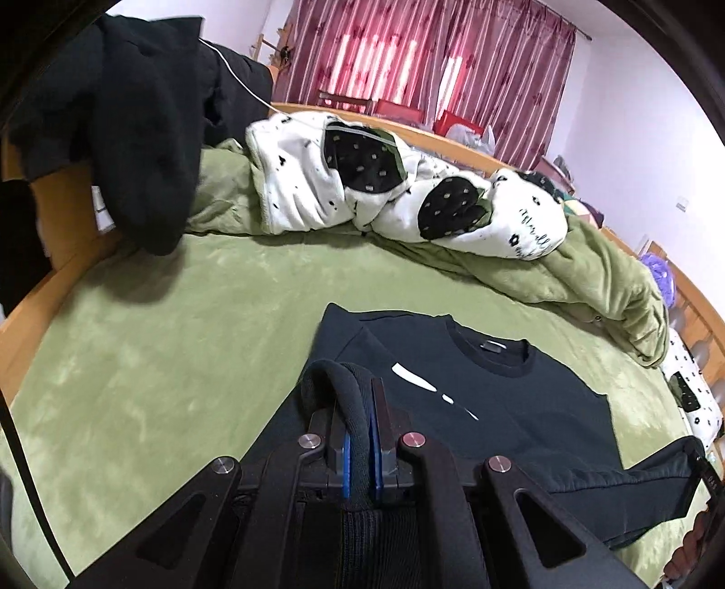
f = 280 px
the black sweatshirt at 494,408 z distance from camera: 0.307 m
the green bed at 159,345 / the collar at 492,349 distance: 0.455 m
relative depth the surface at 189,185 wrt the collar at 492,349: -0.131 m
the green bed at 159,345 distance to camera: 0.263 m
